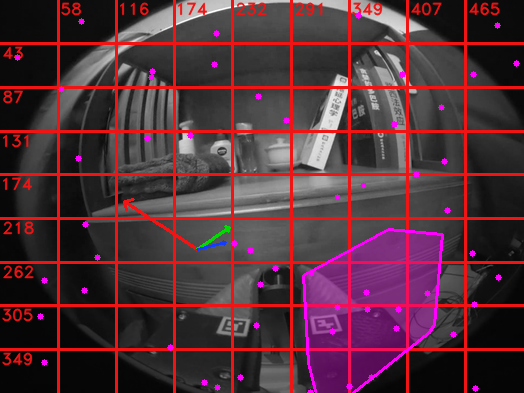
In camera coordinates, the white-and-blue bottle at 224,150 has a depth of 42.3 centimetres.
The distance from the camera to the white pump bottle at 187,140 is 41.9 centimetres.
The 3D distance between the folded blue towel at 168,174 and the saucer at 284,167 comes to 24.4 centimetres.
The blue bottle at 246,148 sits 40.8 centimetres from the camera.
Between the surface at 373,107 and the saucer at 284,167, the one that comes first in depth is the surface at 373,107.
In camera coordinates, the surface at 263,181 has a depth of 24.6 centimetres.
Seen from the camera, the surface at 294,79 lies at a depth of 42.7 centimetres.
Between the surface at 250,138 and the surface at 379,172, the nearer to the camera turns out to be the surface at 379,172.
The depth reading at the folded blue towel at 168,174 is 21.3 centimetres.
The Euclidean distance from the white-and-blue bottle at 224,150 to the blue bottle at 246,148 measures 5.9 centimetres.
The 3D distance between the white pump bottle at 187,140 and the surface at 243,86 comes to 25.5 centimetres.
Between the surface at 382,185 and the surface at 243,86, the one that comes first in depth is the surface at 382,185.
